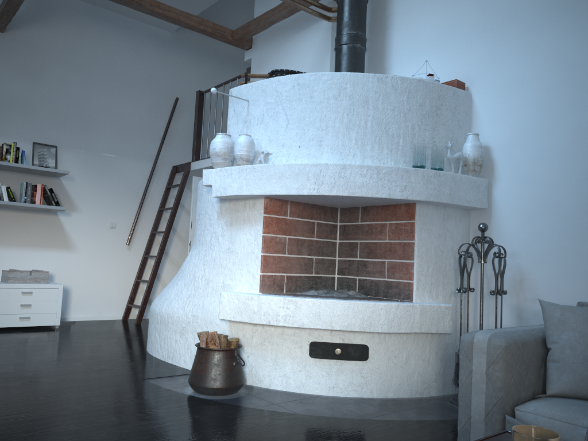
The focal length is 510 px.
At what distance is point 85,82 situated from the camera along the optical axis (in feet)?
22.3

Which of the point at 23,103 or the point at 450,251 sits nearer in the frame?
the point at 450,251

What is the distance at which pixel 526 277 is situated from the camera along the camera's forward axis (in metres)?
3.57

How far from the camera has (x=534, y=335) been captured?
2576 millimetres

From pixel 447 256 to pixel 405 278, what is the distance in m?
0.37

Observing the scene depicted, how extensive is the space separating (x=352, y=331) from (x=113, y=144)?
16.0ft

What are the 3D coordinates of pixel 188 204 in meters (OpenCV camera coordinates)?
(-1.60, -0.25, 7.73)

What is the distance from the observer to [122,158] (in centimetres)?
709

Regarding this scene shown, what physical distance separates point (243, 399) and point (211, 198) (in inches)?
66.2

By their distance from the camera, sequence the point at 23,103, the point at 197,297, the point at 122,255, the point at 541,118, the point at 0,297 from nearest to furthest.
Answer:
the point at 541,118 → the point at 197,297 → the point at 0,297 → the point at 23,103 → the point at 122,255

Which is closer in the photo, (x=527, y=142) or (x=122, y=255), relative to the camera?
(x=527, y=142)

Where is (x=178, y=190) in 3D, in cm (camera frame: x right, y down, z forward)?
(-160, -41, 705)

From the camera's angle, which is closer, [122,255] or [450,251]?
[450,251]

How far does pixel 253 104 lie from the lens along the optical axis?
4.01 m

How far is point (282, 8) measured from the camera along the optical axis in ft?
17.4

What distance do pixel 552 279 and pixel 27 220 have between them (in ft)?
19.1

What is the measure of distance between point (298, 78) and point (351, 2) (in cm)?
124

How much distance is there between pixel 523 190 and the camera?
144 inches

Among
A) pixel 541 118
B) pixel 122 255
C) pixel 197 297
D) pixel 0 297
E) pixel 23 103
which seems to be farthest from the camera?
pixel 122 255

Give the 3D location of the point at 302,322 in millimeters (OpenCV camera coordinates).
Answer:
(61, 699, 3475)

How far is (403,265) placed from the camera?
371 centimetres

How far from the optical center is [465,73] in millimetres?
4102

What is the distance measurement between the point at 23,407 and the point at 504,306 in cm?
319
